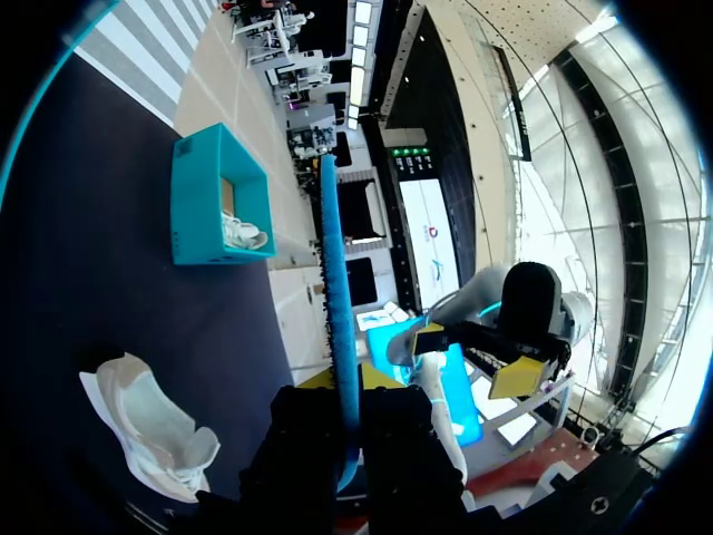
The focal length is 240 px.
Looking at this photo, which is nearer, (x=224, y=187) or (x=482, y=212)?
(x=224, y=187)

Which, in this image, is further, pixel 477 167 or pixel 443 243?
pixel 443 243

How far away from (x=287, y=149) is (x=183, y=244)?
6.84 meters

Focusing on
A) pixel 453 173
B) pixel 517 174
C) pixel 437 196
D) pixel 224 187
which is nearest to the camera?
pixel 224 187

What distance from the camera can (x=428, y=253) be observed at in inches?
283.48

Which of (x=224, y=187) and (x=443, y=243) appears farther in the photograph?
(x=443, y=243)

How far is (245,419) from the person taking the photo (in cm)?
52.2

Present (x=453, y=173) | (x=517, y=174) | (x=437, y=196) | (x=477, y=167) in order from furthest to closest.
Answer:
(x=437, y=196) > (x=453, y=173) > (x=477, y=167) > (x=517, y=174)

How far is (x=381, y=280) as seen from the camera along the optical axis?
7765 mm

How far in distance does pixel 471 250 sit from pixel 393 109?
18.362 ft

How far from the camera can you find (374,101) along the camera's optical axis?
22.648 ft

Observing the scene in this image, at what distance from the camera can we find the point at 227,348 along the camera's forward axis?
0.56 metres

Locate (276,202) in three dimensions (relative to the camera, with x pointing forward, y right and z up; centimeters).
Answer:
(452.9, -158.8, 146.5)

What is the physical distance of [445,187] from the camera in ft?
22.76

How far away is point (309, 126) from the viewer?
20.668 ft

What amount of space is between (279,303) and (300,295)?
1.42 m

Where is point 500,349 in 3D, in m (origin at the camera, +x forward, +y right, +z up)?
(0.198, 0.150, -0.078)

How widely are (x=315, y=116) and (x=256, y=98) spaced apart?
3.33 meters

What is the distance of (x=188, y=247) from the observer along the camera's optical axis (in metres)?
0.39

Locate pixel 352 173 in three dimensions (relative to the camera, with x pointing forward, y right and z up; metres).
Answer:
(7.613, -0.046, 3.442)

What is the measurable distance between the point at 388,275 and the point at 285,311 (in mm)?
4455

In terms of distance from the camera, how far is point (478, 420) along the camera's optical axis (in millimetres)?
1247

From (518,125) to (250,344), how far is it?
21.522 ft
